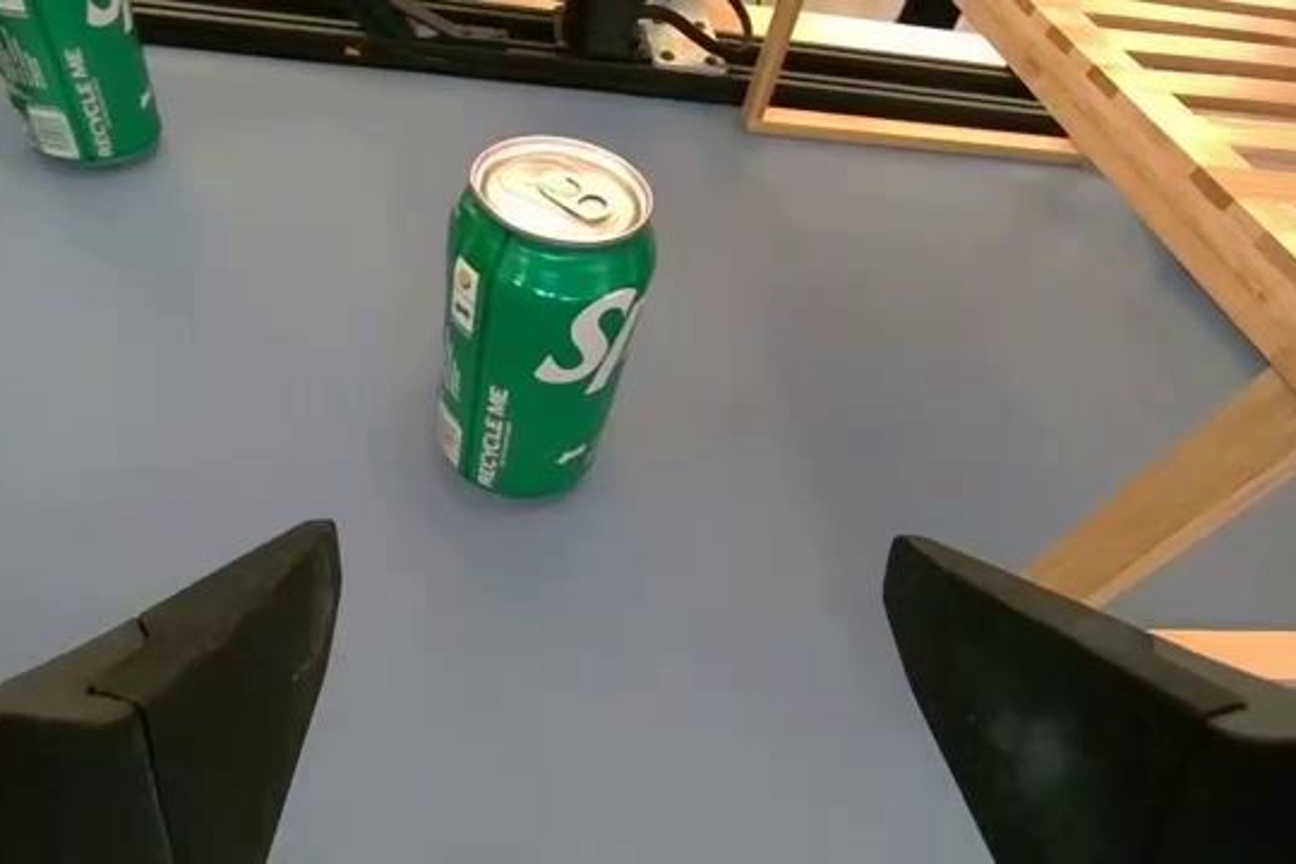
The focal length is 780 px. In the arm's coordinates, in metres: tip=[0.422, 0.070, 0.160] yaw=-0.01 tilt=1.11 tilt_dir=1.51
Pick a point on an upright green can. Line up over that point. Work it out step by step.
Upright green can: pixel (546, 313)
Where the gripper would land: below the image
Gap right in the image ≈ -0.006 m
Gap up in the image ≈ 0.120 m
Image right, in the arm's axes = (cos(yaw), sin(yaw)) = (cos(-0.01), sin(-0.01)) = (1.000, -0.010)
Image up, in the arm's axes = (-sin(yaw), cos(yaw)) = (0.010, 1.000)
Move = gap right × image right + gap up × image up = -0.006 × (1.000, -0.010) + 0.120 × (0.010, 1.000) = (-0.005, 0.120) m
New position = tip + move = (0.422, 0.070) + (-0.005, 0.120) = (0.417, 0.190) m
Length of the move = √((-0.005)² + 0.120²) = 0.120 m
Lined up before the move (within 0.02 m)? 0.120 ≥ 0.02, so no
